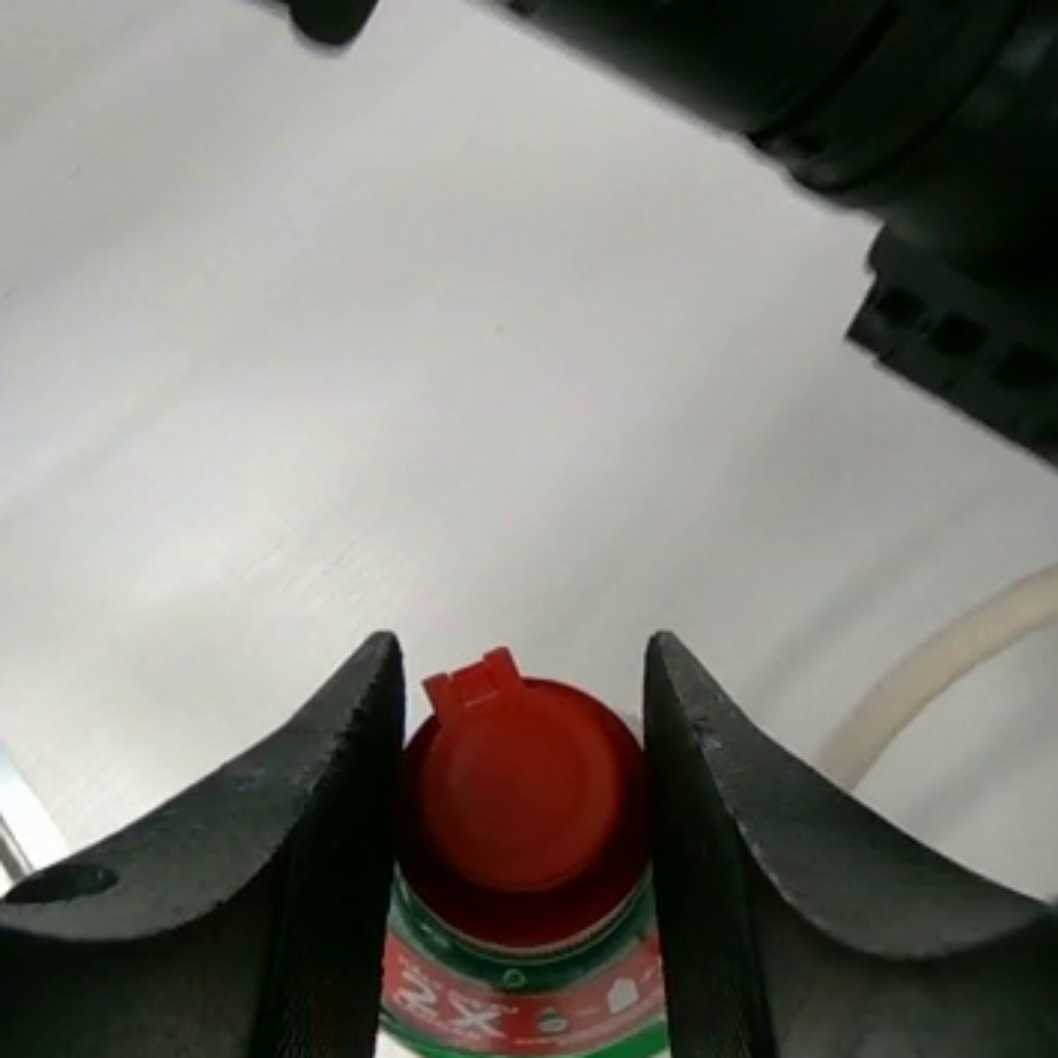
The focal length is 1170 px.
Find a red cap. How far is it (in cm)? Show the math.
Pixel: (526, 773)
Edge pixels: (524, 680), (524, 946)
Span in the image = 946 - 680 = 266 px
Actual span ≈ 2.6 cm
Depth = focal length * actual span / span in the image = 1170 * 2.6 / 266 = 11.4 cm
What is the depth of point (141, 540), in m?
0.421
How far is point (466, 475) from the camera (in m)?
0.412
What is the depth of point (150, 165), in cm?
49.3
